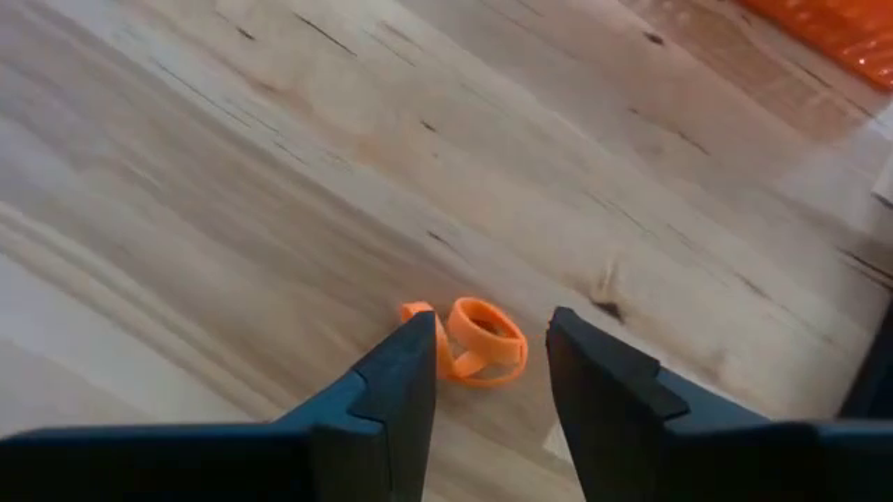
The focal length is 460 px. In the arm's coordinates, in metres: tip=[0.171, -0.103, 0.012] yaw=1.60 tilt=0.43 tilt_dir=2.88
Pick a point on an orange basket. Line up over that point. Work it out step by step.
Orange basket: pixel (844, 27)
Going straight down, the gripper lands at: (487, 322)
Offset right in the image ~ 0.114 m
Offset up in the image ~ 0.092 m
Image right, in the arm's axes = (cos(yaw), sin(yaw)) = (cos(1.60), sin(1.60)) = (-0.029, 1.000)
Image up, in the arm's axes = (-sin(yaw), cos(yaw)) = (-1.000, -0.029)
Move = offset right * image right + offset up * image up = 0.114 * (-0.029, 1.000) + 0.092 * (-1.000, -0.029) = (-0.095, 0.111) m
New position = tip + move = (0.171, -0.103) + (-0.095, 0.111) = (0.076, 0.008) m
Distance to move = sqrt((-0.095)**2 + 0.111**2) = 0.146 m
Lined up to begin with (within 0.02 m)? 0.146 >= 0.02, so no
